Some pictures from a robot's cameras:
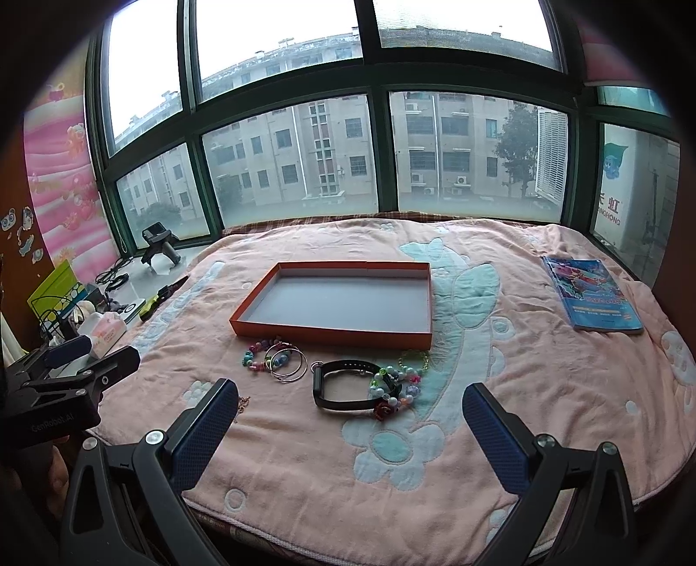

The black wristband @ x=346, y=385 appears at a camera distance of 303 mm.
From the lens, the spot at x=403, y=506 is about 176 mm away.
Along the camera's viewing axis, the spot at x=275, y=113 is 630 mm out.
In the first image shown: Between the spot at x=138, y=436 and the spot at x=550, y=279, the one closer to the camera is the spot at x=138, y=436.
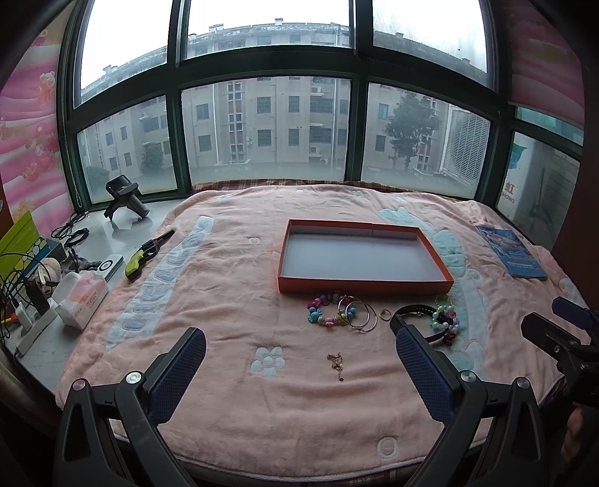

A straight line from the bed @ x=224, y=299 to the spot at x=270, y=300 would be 73 mm long.
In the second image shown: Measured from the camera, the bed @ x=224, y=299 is 340 mm away.
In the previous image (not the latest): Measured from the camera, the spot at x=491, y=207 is 697 mm away.
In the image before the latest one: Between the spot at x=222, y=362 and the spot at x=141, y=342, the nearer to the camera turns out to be the spot at x=222, y=362.
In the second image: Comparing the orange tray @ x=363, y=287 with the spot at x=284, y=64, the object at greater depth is the spot at x=284, y=64.
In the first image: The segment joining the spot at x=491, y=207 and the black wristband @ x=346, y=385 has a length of 698 mm.
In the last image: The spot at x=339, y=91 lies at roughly 579 mm from the camera.
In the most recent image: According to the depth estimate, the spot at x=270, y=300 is 341 mm from the camera.
